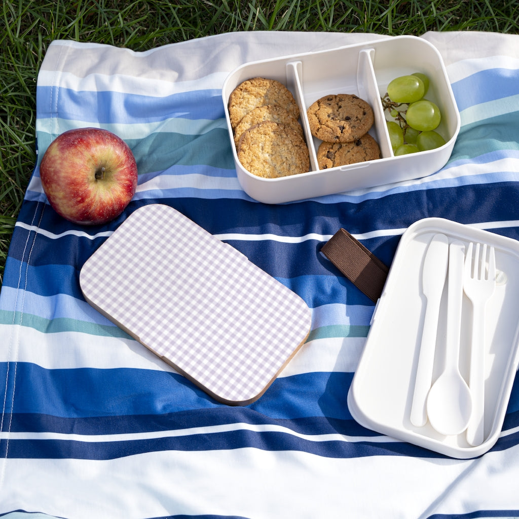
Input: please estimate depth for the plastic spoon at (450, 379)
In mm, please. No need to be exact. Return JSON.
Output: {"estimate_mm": 641}
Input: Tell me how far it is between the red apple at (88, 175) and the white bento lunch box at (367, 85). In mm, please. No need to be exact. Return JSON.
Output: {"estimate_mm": 236}
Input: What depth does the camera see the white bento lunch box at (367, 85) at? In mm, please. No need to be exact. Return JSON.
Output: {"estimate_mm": 712}
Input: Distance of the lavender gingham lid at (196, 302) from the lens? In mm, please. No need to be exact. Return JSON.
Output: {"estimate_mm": 676}
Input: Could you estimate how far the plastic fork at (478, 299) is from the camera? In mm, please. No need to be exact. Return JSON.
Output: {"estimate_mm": 658}
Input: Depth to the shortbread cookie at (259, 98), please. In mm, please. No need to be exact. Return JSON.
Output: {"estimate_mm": 705}
